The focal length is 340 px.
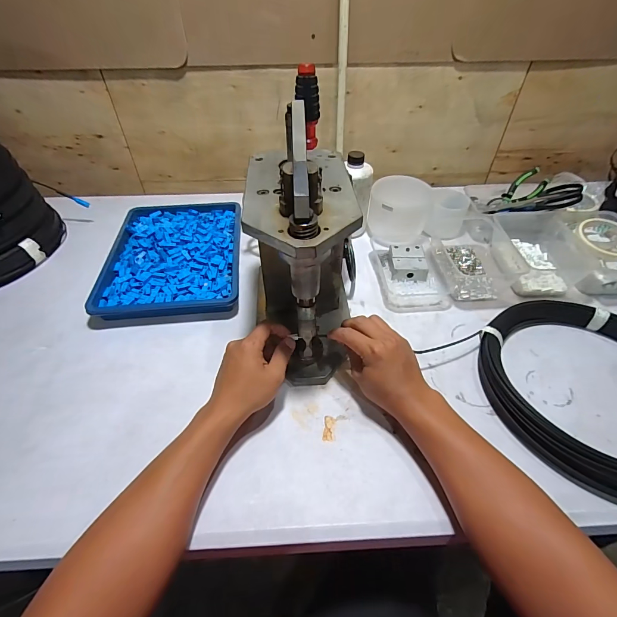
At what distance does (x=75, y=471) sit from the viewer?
1.305 feet

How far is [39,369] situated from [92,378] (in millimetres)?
86

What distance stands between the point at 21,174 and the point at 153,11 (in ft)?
1.37

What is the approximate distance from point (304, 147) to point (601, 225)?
62.0cm

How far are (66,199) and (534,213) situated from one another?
3.210 feet

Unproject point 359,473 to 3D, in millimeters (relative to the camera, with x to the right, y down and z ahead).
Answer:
(59, 191, 391)

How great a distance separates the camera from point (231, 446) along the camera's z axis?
416 mm

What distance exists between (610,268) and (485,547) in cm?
52.5

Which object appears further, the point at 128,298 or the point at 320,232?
the point at 128,298

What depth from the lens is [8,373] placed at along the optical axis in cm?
49.6

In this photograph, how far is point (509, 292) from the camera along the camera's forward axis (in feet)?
2.00

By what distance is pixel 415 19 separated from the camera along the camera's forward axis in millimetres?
728

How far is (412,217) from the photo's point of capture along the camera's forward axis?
68.9 centimetres

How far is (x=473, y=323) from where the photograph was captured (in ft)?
1.82

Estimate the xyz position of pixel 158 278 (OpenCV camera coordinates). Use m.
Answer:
(-0.273, -0.055, 0.617)

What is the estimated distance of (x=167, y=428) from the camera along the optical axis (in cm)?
44.2

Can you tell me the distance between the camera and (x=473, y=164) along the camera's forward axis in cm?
96.8

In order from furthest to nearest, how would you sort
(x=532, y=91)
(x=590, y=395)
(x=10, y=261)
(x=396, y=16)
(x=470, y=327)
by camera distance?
(x=532, y=91)
(x=396, y=16)
(x=10, y=261)
(x=470, y=327)
(x=590, y=395)

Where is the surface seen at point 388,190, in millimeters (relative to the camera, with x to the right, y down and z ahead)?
(165, -243, 696)

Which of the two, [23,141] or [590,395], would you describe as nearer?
[590,395]

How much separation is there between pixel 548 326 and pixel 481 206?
319 millimetres

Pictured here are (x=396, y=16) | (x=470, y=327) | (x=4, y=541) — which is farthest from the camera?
(x=396, y=16)
